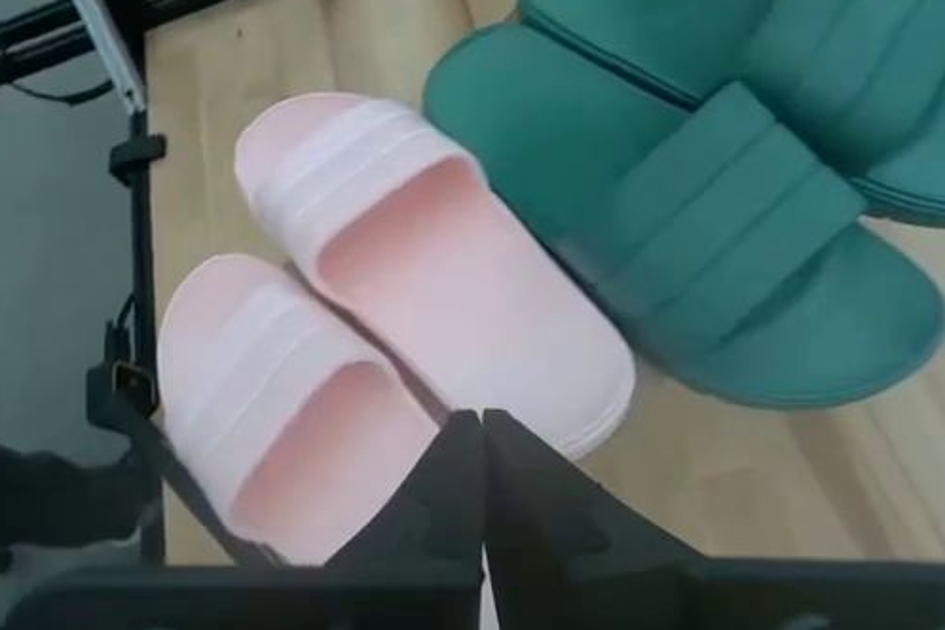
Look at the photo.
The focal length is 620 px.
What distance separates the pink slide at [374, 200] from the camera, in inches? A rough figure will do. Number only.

11

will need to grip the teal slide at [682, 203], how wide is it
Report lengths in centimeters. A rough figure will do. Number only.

10

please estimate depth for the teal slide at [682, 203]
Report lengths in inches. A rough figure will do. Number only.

10

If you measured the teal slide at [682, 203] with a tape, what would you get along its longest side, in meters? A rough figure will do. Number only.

0.23

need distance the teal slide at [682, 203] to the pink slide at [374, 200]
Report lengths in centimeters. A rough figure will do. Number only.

13

